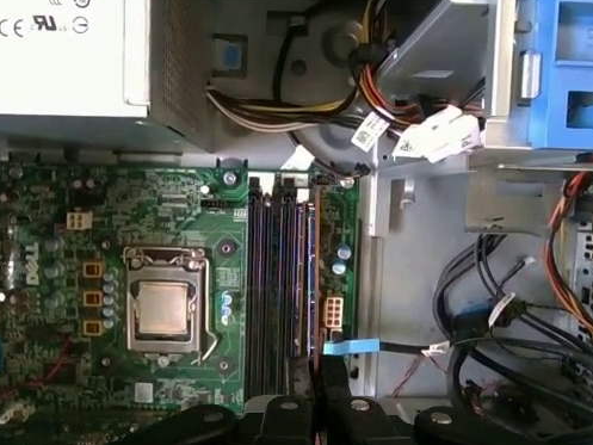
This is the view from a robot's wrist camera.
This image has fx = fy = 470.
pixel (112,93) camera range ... 14.5 centimeters.
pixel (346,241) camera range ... 29.6 centimeters.
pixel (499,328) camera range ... 30.9 centimeters.
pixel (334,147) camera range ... 30.3 centimeters.
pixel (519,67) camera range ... 14.7 centimeters.
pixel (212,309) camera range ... 29.5 centimeters.
